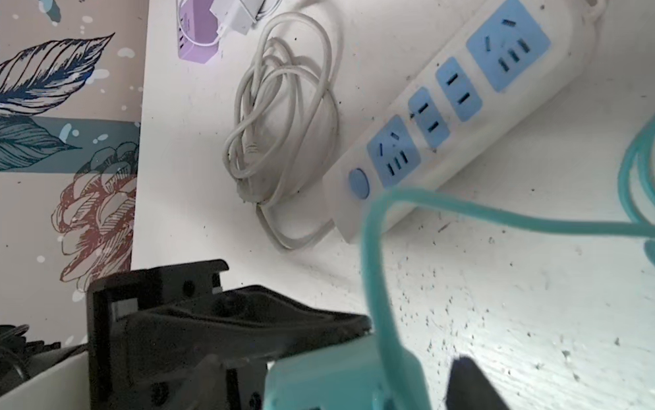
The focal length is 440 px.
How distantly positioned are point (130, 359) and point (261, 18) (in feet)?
1.168

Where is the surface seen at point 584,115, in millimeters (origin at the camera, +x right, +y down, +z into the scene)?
(127, -42, 211)

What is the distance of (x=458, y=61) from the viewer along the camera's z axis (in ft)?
0.758

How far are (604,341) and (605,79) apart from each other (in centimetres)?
11.5

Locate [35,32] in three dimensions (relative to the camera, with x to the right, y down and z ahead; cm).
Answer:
(-45.9, -25.6, 67.6)

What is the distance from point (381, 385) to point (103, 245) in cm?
78.5

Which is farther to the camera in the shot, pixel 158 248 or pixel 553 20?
pixel 158 248

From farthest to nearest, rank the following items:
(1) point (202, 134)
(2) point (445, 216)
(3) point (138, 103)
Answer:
(3) point (138, 103), (1) point (202, 134), (2) point (445, 216)

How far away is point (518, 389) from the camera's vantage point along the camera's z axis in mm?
251

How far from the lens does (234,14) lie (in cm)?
41.9

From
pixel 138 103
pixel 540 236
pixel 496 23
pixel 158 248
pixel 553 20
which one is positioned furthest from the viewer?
pixel 138 103

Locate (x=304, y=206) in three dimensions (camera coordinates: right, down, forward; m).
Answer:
(-0.019, -0.001, 0.391)

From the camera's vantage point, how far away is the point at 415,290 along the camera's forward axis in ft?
0.985

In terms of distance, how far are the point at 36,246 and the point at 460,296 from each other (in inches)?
27.80

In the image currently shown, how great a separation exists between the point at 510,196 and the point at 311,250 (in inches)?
7.30

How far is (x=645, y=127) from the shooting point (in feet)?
0.631

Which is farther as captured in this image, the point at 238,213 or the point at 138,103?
the point at 138,103

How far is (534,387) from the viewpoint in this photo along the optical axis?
24.4cm

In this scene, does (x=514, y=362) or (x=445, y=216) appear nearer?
(x=514, y=362)

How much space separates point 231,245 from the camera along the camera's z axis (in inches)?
19.54

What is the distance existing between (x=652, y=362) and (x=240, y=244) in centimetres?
36.3

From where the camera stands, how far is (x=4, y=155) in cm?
68.3

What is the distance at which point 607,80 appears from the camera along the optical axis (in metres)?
0.202
